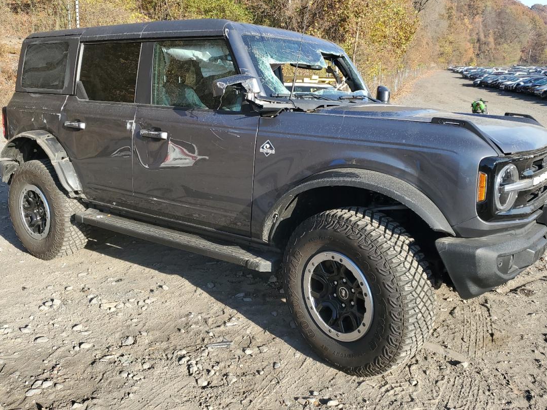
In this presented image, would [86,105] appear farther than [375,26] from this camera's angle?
No

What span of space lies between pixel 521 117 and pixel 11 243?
16.6 ft

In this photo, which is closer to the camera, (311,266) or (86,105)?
(311,266)

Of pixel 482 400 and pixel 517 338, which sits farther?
pixel 517 338

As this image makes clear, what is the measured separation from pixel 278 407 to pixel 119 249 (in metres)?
3.02

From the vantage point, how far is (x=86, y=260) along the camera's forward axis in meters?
4.93

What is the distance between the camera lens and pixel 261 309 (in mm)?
3933

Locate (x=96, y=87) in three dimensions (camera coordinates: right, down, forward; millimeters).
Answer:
(-1570, -1050, 4443)

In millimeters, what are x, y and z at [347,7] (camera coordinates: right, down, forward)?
(2795, -7420, 18334)

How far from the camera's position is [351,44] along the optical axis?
65.9 feet

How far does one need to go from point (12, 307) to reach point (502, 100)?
34.0 m

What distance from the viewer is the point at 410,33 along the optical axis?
2606 centimetres

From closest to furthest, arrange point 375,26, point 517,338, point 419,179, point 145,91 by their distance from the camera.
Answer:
point 419,179 → point 517,338 → point 145,91 → point 375,26

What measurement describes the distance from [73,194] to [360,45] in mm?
18319

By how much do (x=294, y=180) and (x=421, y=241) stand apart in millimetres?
929

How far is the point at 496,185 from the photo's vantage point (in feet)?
8.67

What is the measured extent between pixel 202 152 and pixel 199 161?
0.25 feet

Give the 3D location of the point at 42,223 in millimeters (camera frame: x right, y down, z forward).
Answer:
(-2238, 178, 4912)

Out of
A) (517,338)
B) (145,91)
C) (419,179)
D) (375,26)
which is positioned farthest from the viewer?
(375,26)

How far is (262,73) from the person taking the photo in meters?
3.53

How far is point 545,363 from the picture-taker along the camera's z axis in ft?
10.2

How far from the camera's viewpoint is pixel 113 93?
4.28m

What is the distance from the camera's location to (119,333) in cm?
358
